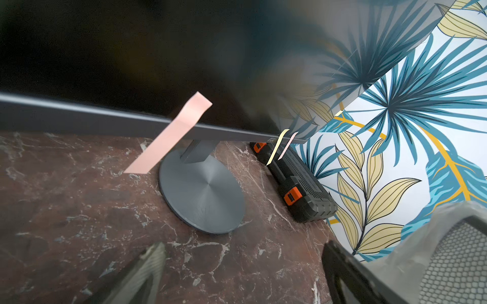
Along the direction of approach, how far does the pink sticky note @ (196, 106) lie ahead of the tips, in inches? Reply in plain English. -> The remaining forward travel before the fingers are even with the pink sticky note @ (196, 106) is 2.2 in.
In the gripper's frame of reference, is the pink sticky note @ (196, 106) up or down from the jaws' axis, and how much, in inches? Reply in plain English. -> For the arm to point straight at the pink sticky note @ (196, 106), its up/down shift in the gripper frame is 2.4 in up.
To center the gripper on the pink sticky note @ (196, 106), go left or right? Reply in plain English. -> To grasp the pink sticky note @ (196, 106), the jaws have to slide left.
